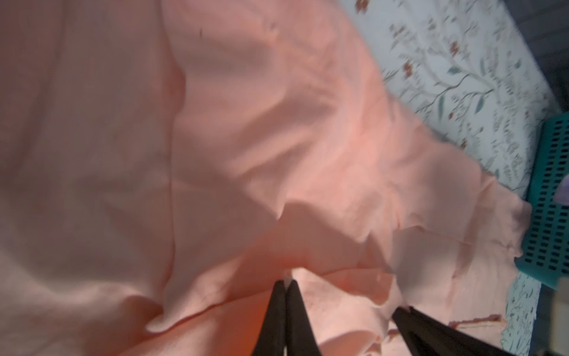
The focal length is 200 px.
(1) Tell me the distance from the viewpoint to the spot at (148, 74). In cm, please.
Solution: 9.8 centimeters from the camera.
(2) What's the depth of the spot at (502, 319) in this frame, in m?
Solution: About 0.370 meters.
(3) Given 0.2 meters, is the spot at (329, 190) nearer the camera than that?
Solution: Yes
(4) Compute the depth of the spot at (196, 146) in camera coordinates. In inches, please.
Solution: Estimated at 4.2 inches.
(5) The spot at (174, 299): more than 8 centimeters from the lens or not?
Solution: Yes
